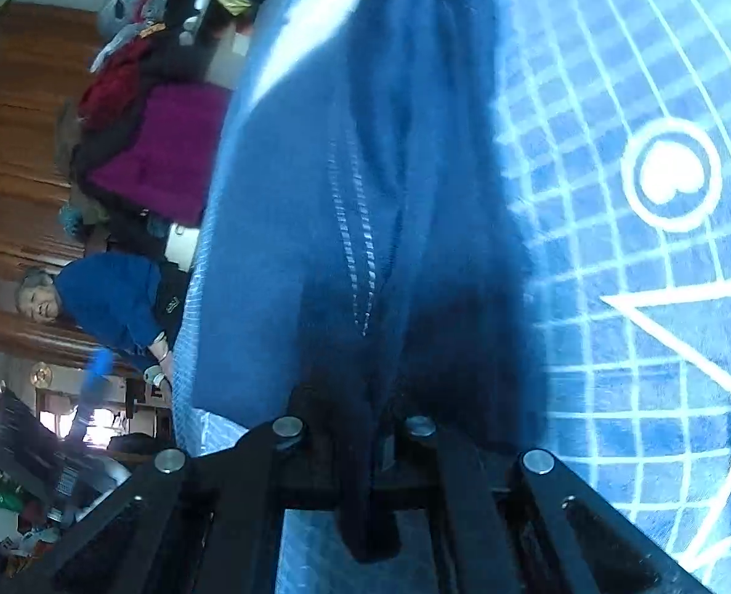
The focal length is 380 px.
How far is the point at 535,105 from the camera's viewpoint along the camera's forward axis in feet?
0.336

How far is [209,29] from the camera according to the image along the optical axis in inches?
45.04

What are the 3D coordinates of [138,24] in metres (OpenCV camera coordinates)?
(-1.089, -1.275, 1.198)

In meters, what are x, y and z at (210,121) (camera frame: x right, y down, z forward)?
(-0.585, -0.654, 1.224)

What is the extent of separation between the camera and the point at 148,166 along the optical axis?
1.094 meters

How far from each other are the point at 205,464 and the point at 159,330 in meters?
1.214

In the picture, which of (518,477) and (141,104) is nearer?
(518,477)

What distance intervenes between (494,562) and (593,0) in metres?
0.147

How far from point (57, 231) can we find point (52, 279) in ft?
1.449

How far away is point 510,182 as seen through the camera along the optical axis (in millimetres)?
112

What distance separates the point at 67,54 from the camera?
4.076 ft

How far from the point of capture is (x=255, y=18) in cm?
105.8

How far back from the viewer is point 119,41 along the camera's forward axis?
117.4 centimetres

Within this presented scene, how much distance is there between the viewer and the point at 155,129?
1.108 metres

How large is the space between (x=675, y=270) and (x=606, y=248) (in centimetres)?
2.1

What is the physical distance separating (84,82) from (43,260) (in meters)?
0.960

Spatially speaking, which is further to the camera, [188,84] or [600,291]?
[188,84]

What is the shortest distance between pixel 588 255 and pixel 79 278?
4.703 ft

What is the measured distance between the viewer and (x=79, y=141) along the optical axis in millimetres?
1015

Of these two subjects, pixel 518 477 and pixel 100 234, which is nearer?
pixel 518 477

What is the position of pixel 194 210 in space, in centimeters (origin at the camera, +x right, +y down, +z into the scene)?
(-58.3, -28.7, 117.0)
